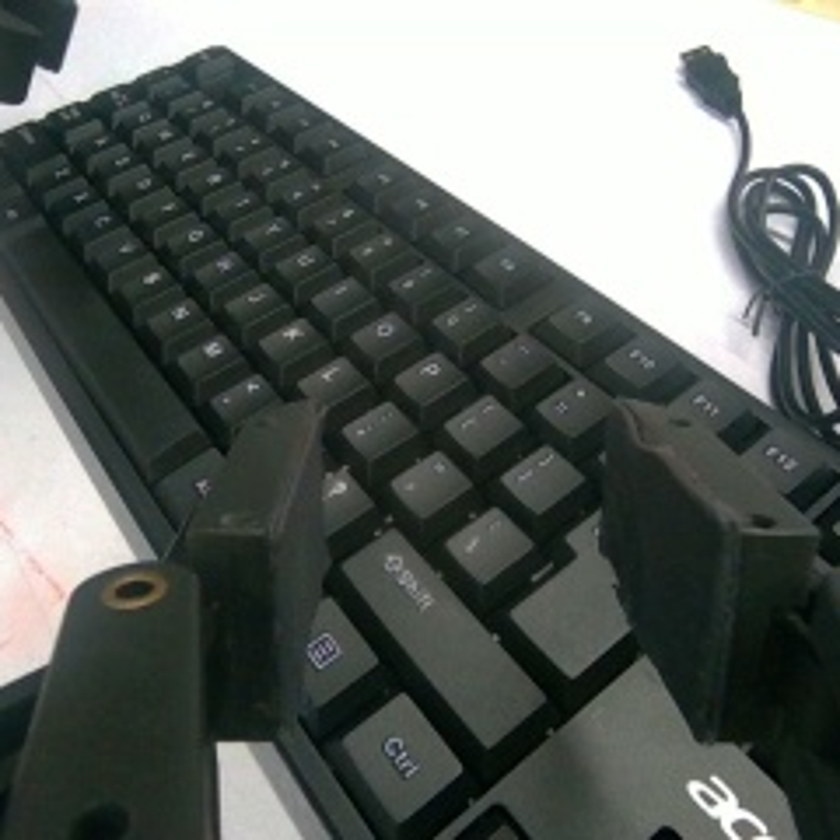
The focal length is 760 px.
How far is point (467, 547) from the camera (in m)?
0.15
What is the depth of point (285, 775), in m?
0.14
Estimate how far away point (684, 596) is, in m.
0.08
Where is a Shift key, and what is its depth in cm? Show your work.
Location: (484, 705)
Edge pixels: (352, 557), (524, 751)
Span in the image = sqrt((524 - 352)^2 + (751 - 557)^2) = 259 px
Actual span ≈ 4.8 cm
Depth = focal length * actual span / span in the image = 760 * 4.8 / 259 = 14.1 cm
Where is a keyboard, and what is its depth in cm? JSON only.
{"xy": [236, 271], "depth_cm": 21.5}
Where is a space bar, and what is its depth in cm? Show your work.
Location: (155, 428)
Edge pixels: (71, 366), (124, 331)
Span in the image = sqrt((124 - 71)^2 + (366 - 331)^2) = 64 px
Actual span ≈ 1.6 cm
Depth = focal length * actual span / span in the image = 760 * 1.6 / 64 = 19.0 cm
